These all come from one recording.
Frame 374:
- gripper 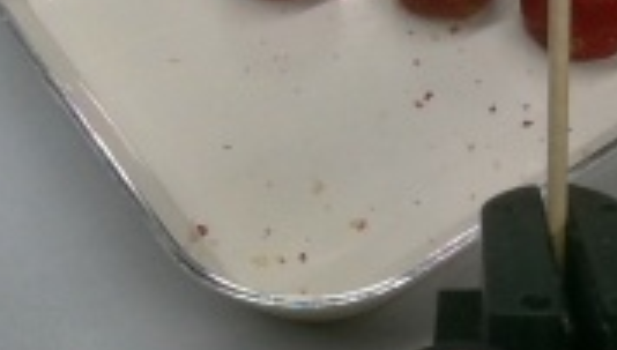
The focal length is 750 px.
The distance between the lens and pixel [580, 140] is 16.4 centimetres.
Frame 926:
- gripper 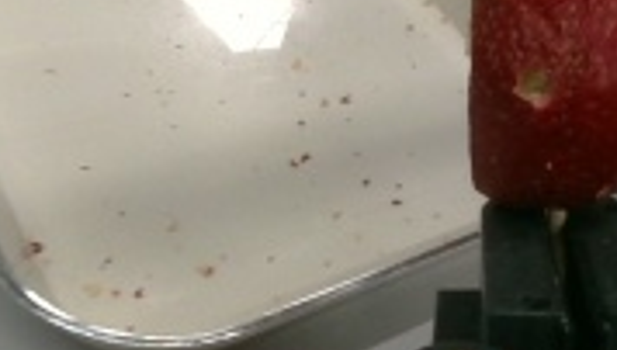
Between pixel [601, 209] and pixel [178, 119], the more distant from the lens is pixel [178, 119].
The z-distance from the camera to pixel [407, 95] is 20.5 centimetres.
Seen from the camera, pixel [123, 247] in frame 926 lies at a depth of 15.6 centimetres.
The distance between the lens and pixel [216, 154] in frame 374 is 16.6 centimetres.
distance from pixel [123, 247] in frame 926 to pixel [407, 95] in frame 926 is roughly 8.7 centimetres
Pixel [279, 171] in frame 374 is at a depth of 16.2 centimetres.
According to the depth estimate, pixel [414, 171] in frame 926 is 18.5 centimetres from the camera.
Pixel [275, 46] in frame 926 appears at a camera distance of 20.7 centimetres.
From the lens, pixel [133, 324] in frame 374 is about 14.5 centimetres away.
